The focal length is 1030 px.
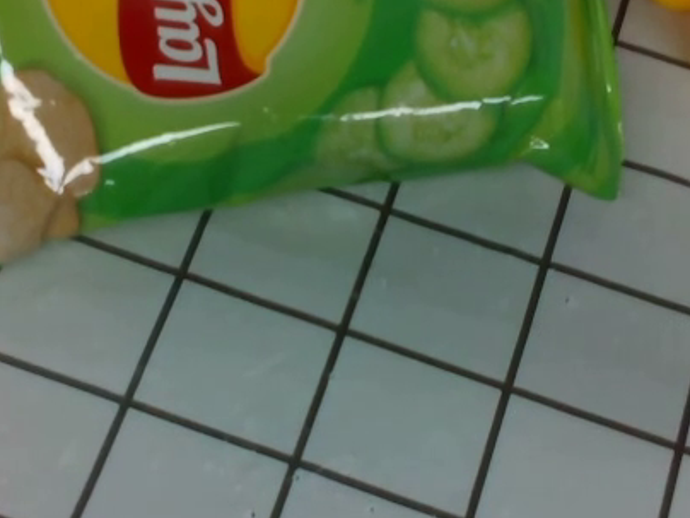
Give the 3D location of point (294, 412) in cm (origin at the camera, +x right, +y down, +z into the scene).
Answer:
(-1.4, 4.2, 27.7)

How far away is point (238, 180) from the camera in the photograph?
0.890 feet

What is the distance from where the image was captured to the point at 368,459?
0.274 m

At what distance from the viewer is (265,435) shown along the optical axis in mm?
274

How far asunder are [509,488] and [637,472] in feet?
0.116

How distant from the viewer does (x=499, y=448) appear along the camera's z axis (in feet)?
0.912

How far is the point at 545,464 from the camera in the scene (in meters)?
0.277

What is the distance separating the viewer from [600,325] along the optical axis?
0.967ft

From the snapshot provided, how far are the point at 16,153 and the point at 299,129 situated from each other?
0.071 m

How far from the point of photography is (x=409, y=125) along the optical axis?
0.880 ft

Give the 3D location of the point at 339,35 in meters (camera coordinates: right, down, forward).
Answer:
(-0.002, -0.056, 0.263)

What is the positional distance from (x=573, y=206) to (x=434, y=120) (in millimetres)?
63

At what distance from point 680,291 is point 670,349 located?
18 mm

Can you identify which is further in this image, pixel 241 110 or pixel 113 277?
pixel 113 277

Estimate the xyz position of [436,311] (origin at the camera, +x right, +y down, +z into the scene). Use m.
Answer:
(0.026, 0.015, 0.292)

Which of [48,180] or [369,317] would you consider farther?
[369,317]

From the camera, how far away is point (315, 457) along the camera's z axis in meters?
0.272

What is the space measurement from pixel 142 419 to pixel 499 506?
0.320 feet

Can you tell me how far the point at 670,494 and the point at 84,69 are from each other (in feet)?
0.613

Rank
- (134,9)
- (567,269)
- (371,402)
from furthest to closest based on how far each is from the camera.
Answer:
(567,269), (371,402), (134,9)

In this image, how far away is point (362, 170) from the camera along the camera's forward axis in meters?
0.278

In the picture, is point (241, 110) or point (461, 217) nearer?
point (241, 110)

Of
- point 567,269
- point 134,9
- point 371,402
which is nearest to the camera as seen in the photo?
point 134,9
